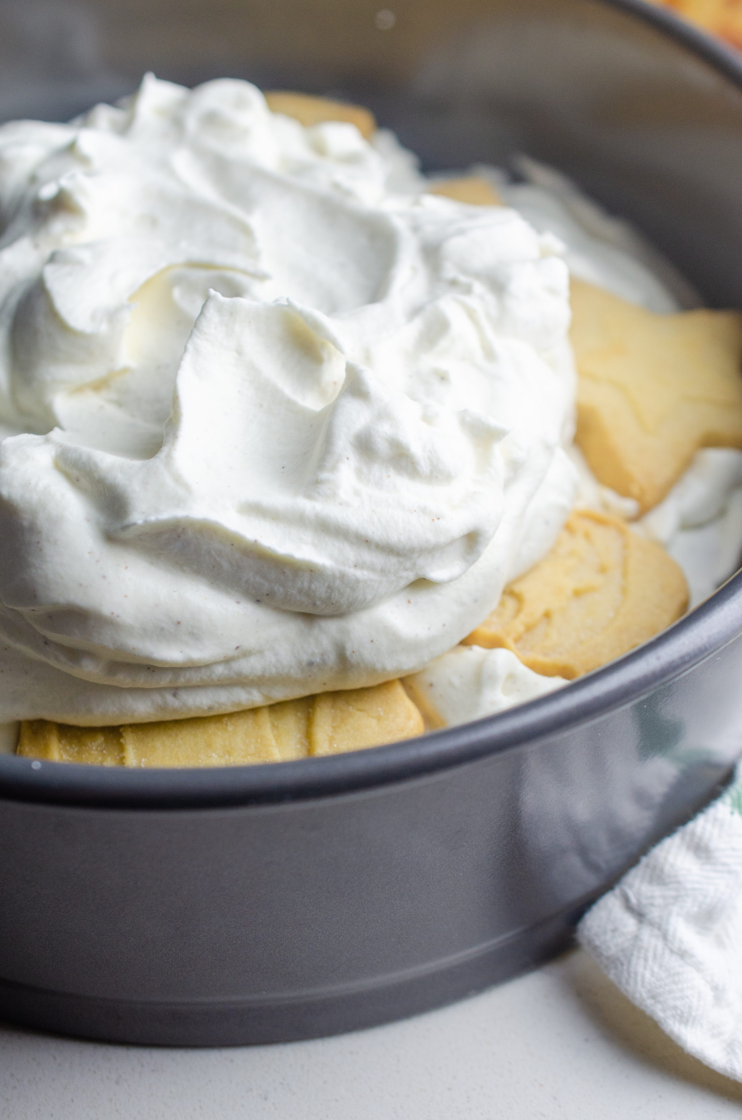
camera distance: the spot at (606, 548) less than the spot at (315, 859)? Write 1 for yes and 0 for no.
0
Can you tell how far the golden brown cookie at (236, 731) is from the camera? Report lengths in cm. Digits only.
25.7
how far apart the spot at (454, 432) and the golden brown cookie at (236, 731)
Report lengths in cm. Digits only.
6.0
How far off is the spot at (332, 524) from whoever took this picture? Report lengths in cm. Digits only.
24.8
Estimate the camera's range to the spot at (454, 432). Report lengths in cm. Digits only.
26.2
